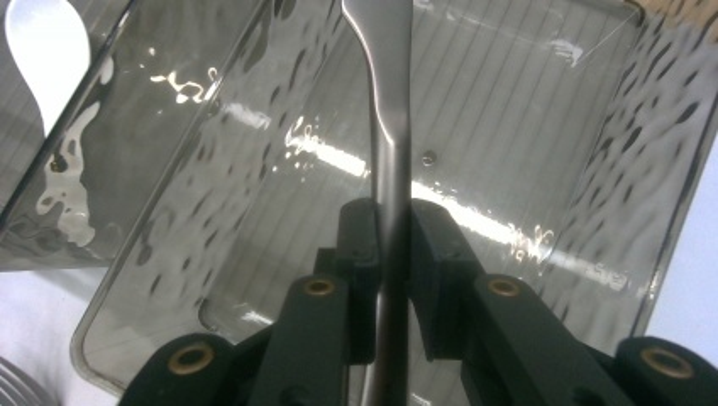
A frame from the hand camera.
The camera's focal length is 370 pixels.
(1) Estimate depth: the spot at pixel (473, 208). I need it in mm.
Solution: 189 mm.
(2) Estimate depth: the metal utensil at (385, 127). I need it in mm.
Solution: 86 mm.
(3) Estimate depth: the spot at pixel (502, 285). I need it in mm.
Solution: 68 mm.
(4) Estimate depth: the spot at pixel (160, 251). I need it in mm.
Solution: 135 mm.
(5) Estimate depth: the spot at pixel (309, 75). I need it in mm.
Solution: 190 mm.
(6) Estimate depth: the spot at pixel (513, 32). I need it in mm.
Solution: 202 mm.
